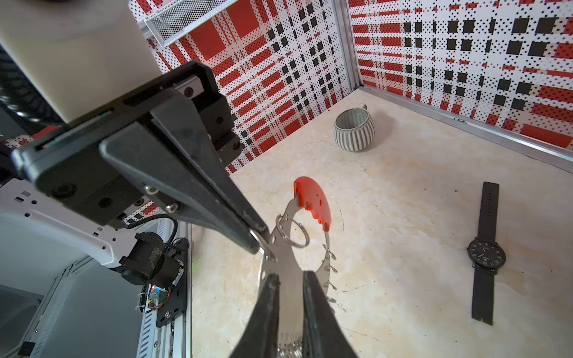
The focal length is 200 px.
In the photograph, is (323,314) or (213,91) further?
(213,91)

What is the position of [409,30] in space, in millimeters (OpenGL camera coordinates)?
(303, 339, -501)

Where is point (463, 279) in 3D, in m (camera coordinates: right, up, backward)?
(0.256, -0.142, -0.293)

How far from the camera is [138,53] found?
0.346 ft

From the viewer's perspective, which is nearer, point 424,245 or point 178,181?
point 178,181

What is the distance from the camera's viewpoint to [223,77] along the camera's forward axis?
616mm

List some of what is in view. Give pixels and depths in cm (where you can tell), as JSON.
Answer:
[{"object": "striped cup", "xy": [354, 130], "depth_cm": 48.1}, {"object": "key ring", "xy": [264, 245]}, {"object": "black wristwatch", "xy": [486, 257], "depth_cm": 29.2}]

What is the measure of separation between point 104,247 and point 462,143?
0.75m

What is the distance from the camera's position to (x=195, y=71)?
0.433ft

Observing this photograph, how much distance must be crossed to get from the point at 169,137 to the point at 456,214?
0.44m

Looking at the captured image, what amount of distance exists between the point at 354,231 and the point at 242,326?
0.900 ft

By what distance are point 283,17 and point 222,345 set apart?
773 millimetres

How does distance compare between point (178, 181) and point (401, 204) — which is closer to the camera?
point (178, 181)

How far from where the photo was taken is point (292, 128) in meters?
0.80

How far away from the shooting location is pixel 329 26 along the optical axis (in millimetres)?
657

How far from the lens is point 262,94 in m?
0.69

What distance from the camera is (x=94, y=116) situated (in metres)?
0.10

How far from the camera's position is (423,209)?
377mm
